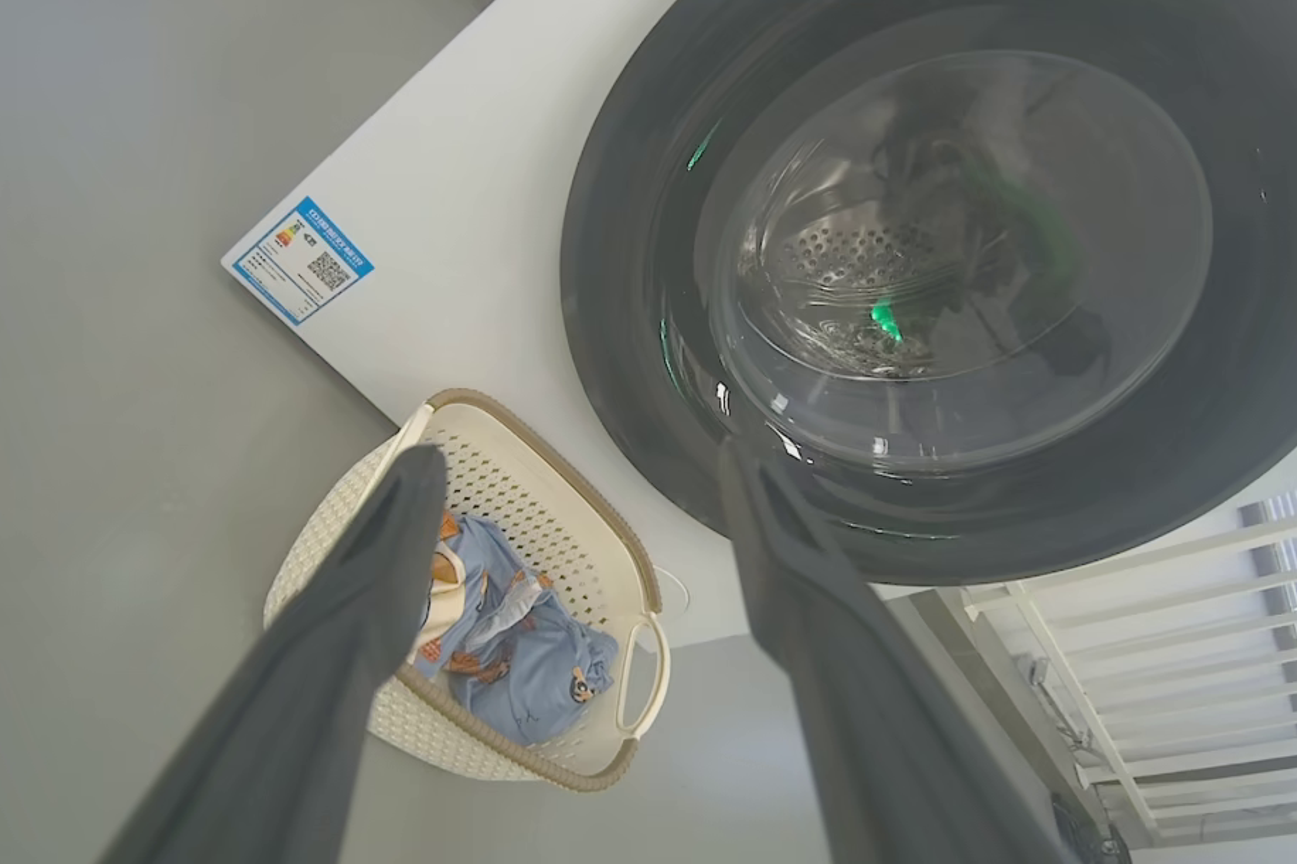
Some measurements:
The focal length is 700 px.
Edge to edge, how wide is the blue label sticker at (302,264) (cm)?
Approximately 6.4cm.

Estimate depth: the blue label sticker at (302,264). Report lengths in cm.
50.7cm, roughly.

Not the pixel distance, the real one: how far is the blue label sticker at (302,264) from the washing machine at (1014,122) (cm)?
Around 47.3cm, point to point.

